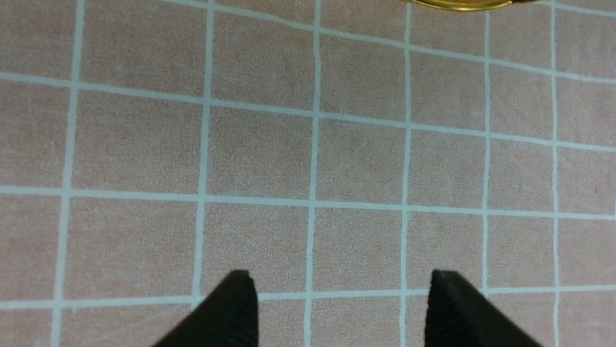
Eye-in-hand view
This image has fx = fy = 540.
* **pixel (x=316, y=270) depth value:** 0.23 metres
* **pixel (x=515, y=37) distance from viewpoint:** 0.29 metres
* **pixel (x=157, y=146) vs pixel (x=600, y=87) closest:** pixel (x=157, y=146)
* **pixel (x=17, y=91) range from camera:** 0.19 metres
